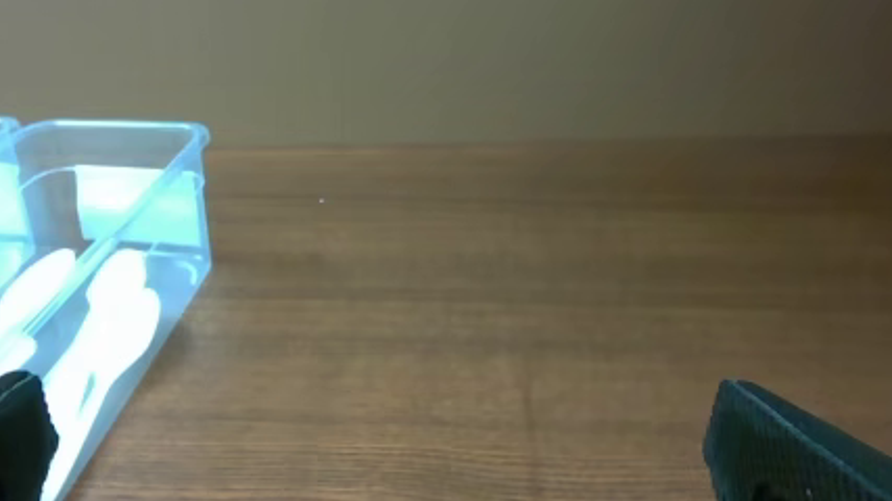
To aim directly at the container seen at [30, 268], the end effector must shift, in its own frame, down.
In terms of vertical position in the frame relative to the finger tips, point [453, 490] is further down.
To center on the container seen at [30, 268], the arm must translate left.
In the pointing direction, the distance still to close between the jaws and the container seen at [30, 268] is 0.315 metres.
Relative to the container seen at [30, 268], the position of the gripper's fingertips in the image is lower.
